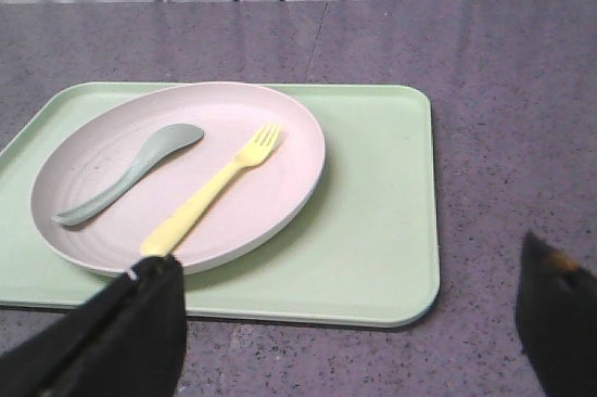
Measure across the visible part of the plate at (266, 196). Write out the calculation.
Real span ≈ 21.9 cm
Edge pixels: (37, 228), (321, 133)
Apparent span = √((321 - 37)² + (228 - 133)²) = 299 px
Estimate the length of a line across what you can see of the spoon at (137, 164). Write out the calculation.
Real span ≈ 14.0 cm
Edge pixels: (58, 223), (192, 124)
Apparent span = √((192 - 58)² + (223 - 124)²) = 167 px
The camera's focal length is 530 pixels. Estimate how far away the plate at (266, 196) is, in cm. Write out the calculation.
Distance from the camera = focal length × real span / apparent span = 530 × 21.9 / 299 = 38.8 cm
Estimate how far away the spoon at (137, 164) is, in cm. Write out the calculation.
Distance from the camera = focal length × real span / apparent span = 530 × 14.0 / 167 = 44.4 cm
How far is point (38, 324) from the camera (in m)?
0.352
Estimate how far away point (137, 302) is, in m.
0.094
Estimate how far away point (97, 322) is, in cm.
8.5
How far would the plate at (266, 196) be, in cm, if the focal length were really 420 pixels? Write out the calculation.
Distance from the camera = focal length × real span / apparent span = 420 × 21.9 / 299 = 30.8 cm
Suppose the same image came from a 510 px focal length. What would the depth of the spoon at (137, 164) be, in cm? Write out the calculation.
Distance from the camera = focal length × real span / apparent span = 510 × 14.0 / 167 = 42.8 cm
